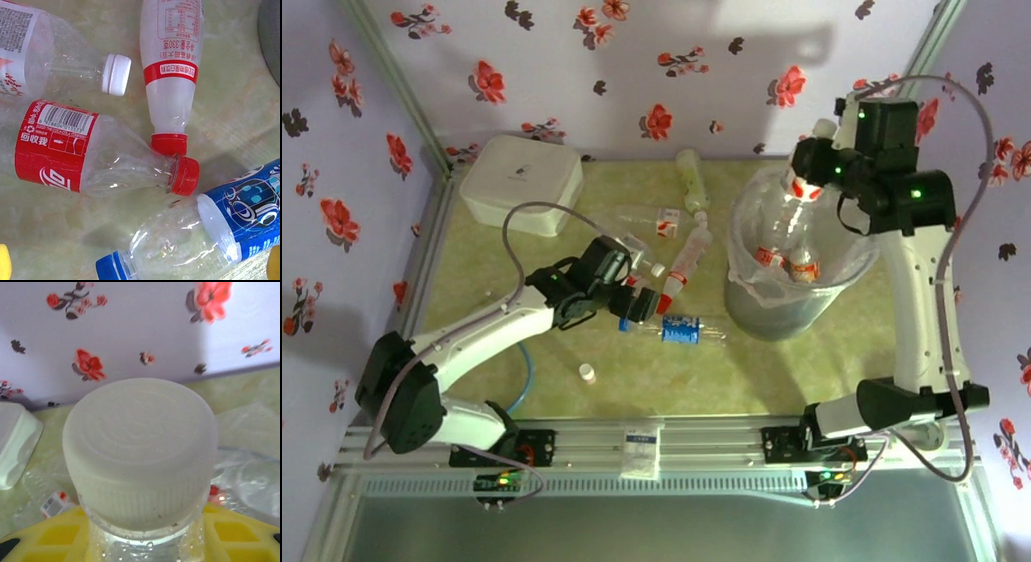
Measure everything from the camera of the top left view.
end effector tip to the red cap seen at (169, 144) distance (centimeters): 12.9
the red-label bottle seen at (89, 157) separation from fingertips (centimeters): 8.9
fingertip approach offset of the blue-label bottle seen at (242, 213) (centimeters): 7.1
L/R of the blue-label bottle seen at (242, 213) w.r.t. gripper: right
